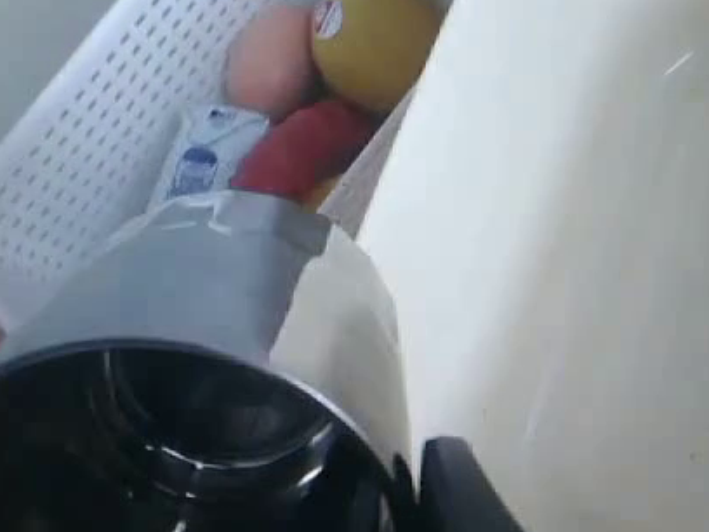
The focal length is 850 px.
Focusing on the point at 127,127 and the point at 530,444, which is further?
the point at 127,127

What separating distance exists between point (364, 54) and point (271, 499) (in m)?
0.236

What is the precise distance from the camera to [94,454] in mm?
143

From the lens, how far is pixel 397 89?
1.158 ft

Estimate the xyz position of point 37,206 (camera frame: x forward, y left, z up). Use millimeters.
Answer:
(375, 135, 26)

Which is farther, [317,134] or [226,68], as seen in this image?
[226,68]

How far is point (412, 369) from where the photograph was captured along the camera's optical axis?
232 mm

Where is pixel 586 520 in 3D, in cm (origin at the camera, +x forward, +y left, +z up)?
(29.7, -8.1, -8.9)

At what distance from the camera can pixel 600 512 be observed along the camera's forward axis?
0.297 m

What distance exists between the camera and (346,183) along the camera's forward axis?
0.282 m

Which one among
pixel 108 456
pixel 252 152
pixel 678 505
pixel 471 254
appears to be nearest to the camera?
pixel 108 456

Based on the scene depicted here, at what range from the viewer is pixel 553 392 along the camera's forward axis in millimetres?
316

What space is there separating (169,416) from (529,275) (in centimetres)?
17.5

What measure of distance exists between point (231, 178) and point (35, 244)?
3.92 inches

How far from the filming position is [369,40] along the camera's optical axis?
34.7 cm

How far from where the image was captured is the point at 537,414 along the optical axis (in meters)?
0.315

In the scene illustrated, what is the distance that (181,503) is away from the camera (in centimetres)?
14.9

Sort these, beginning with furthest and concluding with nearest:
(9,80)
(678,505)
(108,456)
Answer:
(9,80) > (678,505) > (108,456)

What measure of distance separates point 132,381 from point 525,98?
158mm

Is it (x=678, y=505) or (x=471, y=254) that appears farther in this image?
(x=678, y=505)

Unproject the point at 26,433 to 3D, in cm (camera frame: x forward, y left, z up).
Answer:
(13.1, 4.9, -2.5)

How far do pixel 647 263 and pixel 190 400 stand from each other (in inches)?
8.67

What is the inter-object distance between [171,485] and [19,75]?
41.0 cm
